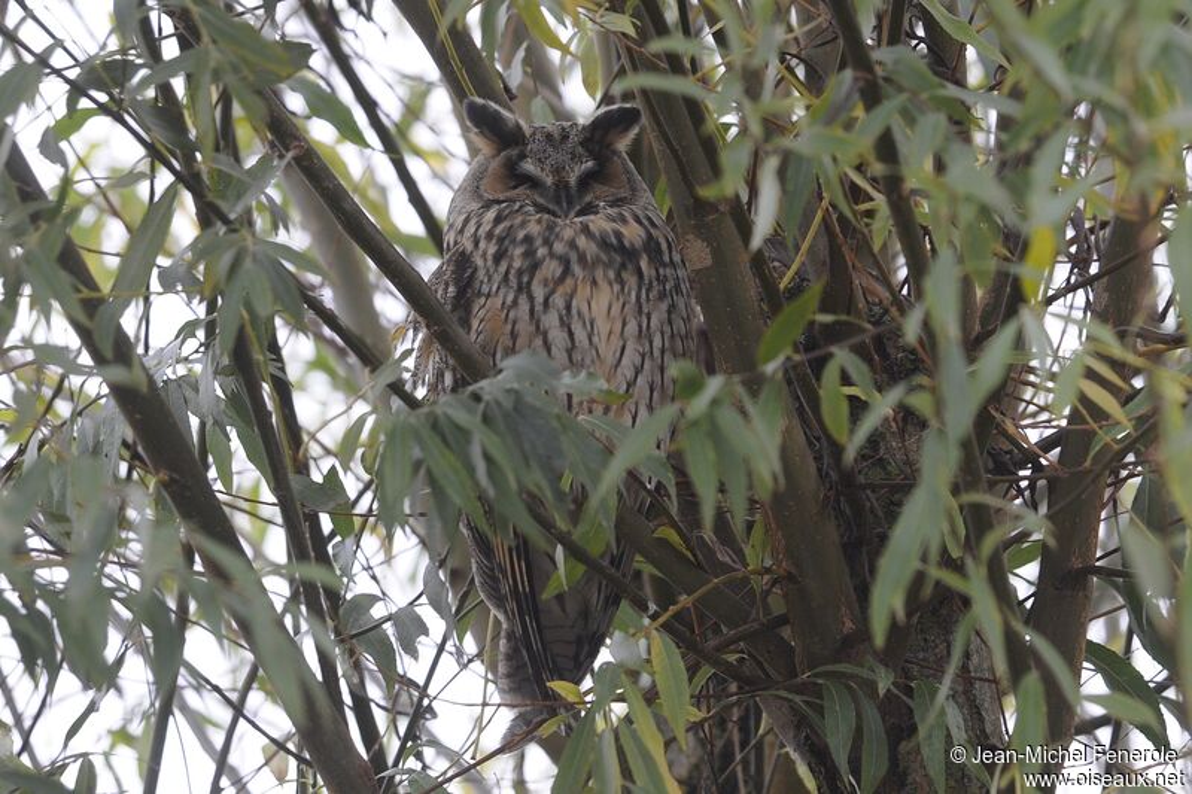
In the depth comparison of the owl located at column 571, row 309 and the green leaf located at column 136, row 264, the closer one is the green leaf.
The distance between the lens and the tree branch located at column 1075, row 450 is 3.5 ft.
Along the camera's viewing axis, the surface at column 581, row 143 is 4.4 ft out.
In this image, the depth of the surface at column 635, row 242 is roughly 4.3 ft.
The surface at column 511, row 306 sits 4.2 ft from the camera.
